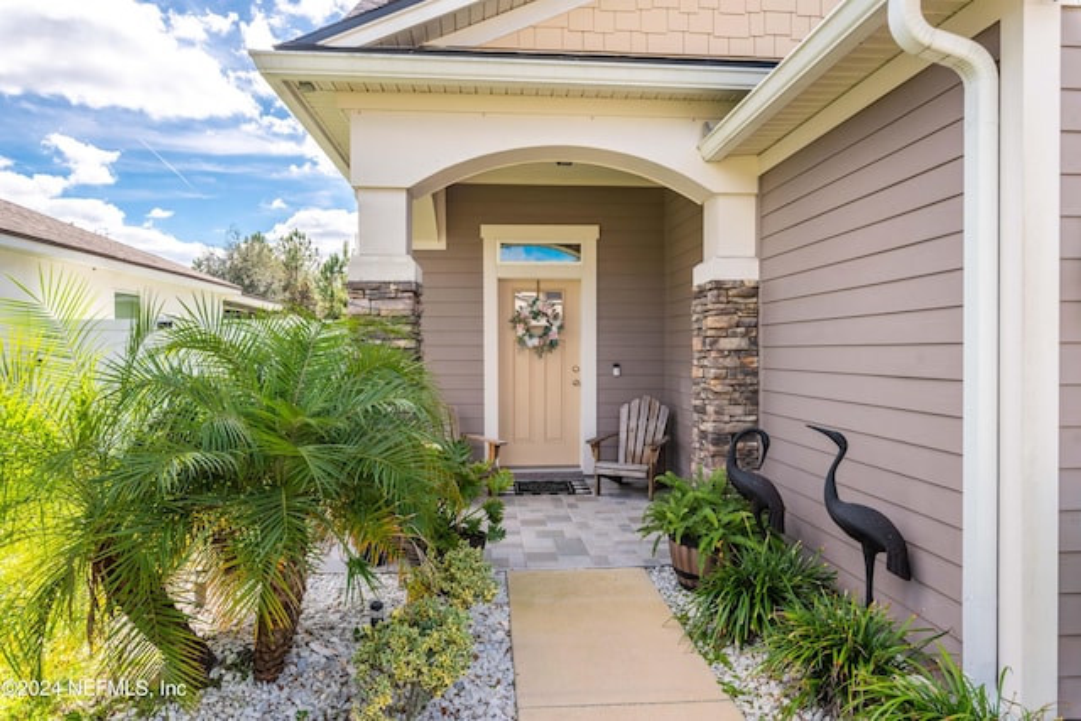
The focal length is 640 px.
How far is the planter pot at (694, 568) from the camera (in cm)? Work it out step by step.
Opposite edges: (691, 545), (691, 590)
True span ≈ 24.8 cm
Span in the image = 590 - 545 = 45 px
Distance = focal length · true span / span in the image = 640 · 24.8 / 45 = 352.7 cm
